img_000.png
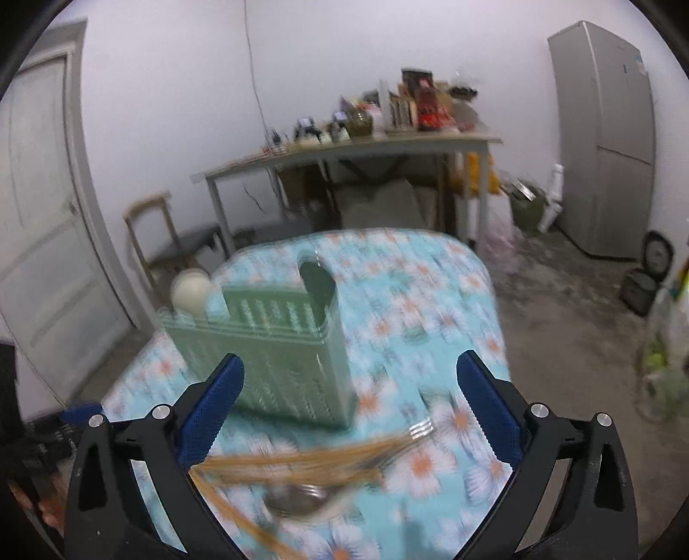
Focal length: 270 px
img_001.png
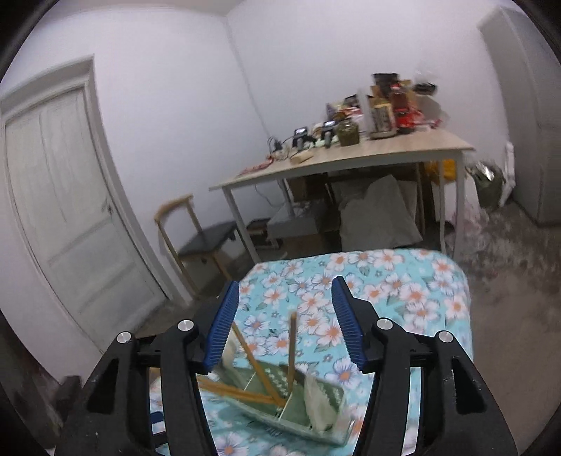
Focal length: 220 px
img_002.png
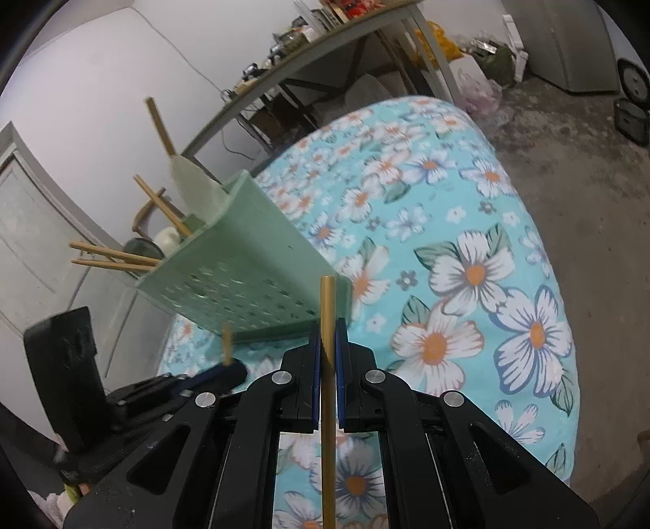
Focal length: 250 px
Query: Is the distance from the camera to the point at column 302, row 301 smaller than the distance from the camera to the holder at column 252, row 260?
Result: no
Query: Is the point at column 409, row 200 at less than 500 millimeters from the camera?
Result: yes
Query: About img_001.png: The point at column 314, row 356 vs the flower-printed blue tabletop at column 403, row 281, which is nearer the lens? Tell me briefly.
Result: The point at column 314, row 356 is closer to the camera.
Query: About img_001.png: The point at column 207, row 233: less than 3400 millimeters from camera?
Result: yes
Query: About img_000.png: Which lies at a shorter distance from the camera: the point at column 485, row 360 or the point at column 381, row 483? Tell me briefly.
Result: Should be the point at column 381, row 483.
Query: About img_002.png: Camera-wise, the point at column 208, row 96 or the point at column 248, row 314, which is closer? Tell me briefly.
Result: The point at column 248, row 314 is nearer.
